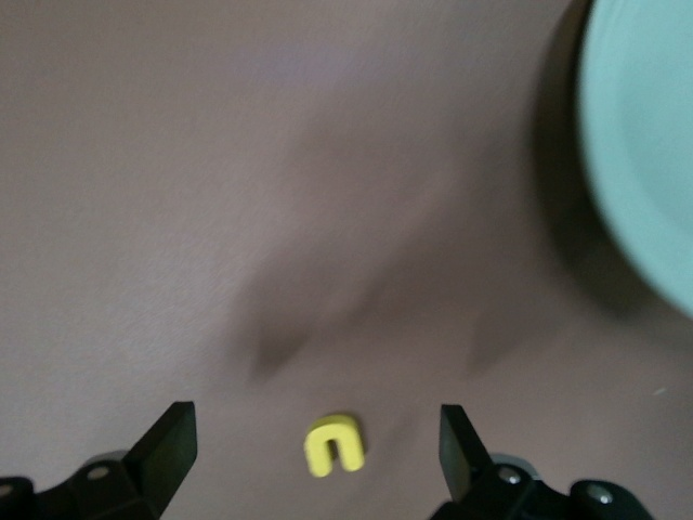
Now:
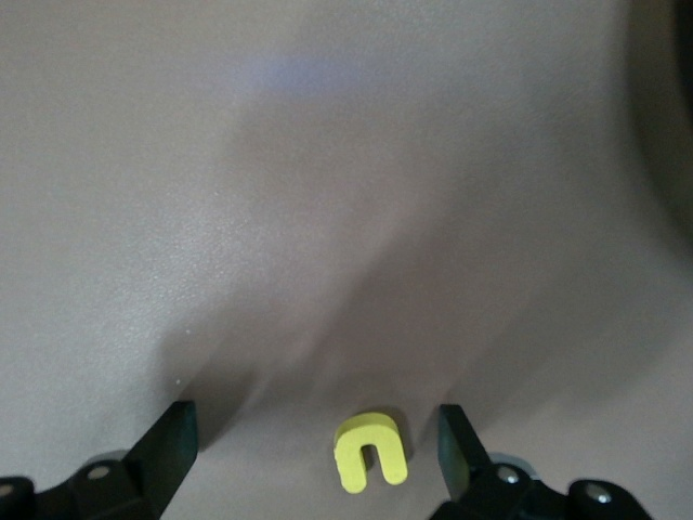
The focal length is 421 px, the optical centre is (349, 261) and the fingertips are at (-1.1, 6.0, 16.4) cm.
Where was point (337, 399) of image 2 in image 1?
[310, 403]
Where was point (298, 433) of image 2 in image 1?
[278, 430]
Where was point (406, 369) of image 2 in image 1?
[365, 382]
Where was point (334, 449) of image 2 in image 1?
[305, 442]
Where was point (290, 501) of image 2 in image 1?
[270, 482]
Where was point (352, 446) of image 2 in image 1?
[319, 440]
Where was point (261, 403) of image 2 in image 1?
[249, 405]
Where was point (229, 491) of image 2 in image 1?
[222, 473]
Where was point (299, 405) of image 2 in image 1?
[280, 408]
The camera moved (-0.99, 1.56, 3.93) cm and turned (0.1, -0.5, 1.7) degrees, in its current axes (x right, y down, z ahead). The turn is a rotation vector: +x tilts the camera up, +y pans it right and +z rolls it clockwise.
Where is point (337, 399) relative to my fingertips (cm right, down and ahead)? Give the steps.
Match in image 1: (310, 403)
Lens distortion: small
Corrected for the turn = (310, 403) rotated by (-0.1, 0.5, -1.7) degrees = (318, 405)
Disparity in x = 318 - 337 = -19 px
Pixels from centre = 318 - 349 = -31 px
Depth = (focal length * move right - pixels from centre * move ahead) / disparity = (421 * (-0.99) - (-31) * 3.93) / (-19) = (-416.79 - (-121.83)) / (-19) = -294.96 / (-19) = 15.5 cm
Right of the camera = (x - centre x) * depth / focal length = (337 - 349) * 15.5 / 421 = -0.4 cm
Down from the camera = (y - centre y) * depth / focal length = (399 - 261) * 15.5 / 421 = 5.1 cm
Offset = (right, down, depth) - fingertips = (-0.4, 5.1, 15.5) - (-1.1, 6.0, 16.4) = (0.7, -0.9, -0.9) cm
Between the fingers? yes
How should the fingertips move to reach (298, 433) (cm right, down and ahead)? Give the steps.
Match in image 1: (278, 430)
Lens distortion: small
Corrected for the turn = (278, 430) rotated by (-0.1, 0.5, -1.7) degrees = (287, 433)
Disparity in x = 287 - 298 = -11 px
Pixels from centre = 287 - 349 = -62 px
Depth = (focal length * move right - pixels from centre * move ahead) / disparity = (421 * (-0.99) - (-62) * 3.93) / (-11) = (-416.79 - (-243.66)) / (-11) = -173.13 / (-11) = 15.7 cm
Right of the camera = (x - centre x) * depth / focal length = (298 - 349) * 15.7 / 421 = -1.9 cm
Down from the camera = (y - centre y) * depth / focal length = (433 - 261) * 15.7 / 421 = 6.4 cm
Offset = (right, down, depth) - fingertips = (-1.9, 6.4, 15.7) - (-1.1, 6.0, 16.4) = (-0.8, 0.4, -0.7) cm
Between the fingers? yes
